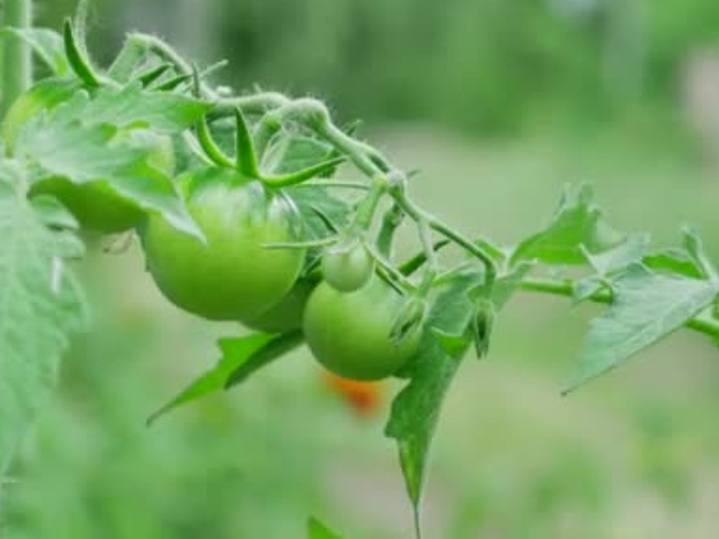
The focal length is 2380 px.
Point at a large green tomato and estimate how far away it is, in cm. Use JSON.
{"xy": [89, 194], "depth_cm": 71.6}
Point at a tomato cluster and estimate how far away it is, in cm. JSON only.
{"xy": [244, 256], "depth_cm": 71.4}
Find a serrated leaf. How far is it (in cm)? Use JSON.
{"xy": [2, 307], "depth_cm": 63.0}
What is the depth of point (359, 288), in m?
0.732
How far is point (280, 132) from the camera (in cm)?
74.5
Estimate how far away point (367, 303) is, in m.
0.736
